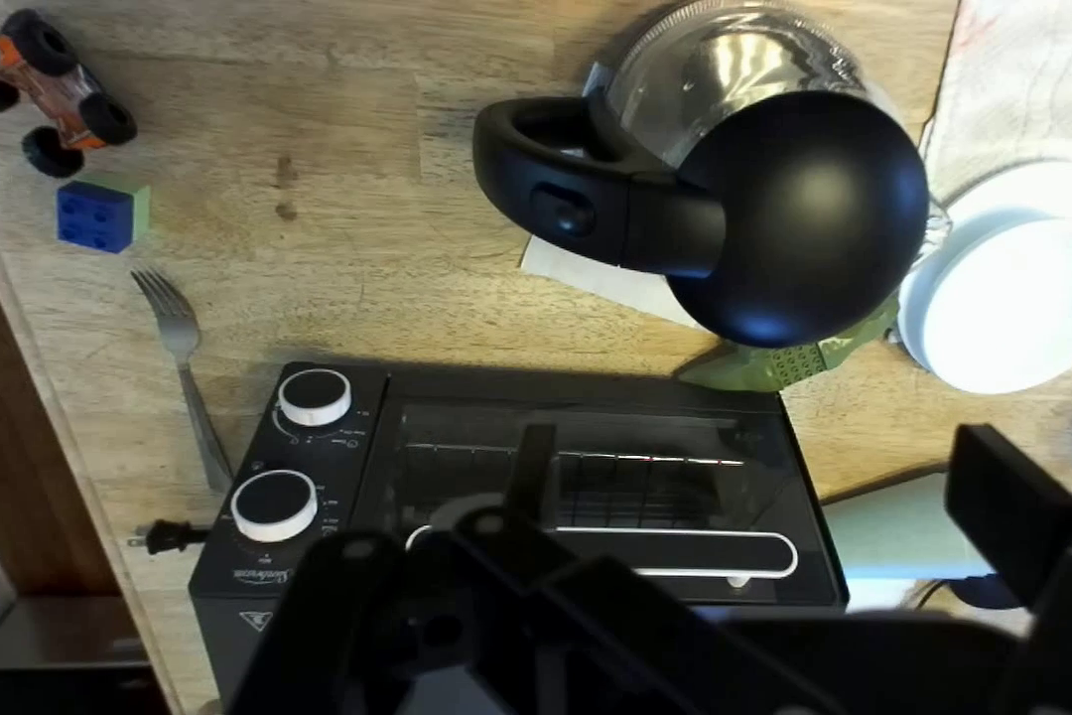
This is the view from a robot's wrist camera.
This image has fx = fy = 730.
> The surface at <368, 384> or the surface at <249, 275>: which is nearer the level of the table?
the surface at <249, 275>
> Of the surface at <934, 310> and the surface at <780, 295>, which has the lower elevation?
the surface at <934, 310>
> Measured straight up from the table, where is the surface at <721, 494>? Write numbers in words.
twelve centimetres
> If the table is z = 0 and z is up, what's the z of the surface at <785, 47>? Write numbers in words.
five centimetres
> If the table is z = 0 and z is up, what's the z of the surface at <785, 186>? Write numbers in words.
nineteen centimetres
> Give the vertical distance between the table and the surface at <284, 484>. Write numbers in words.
fourteen centimetres
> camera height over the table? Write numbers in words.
forty-seven centimetres
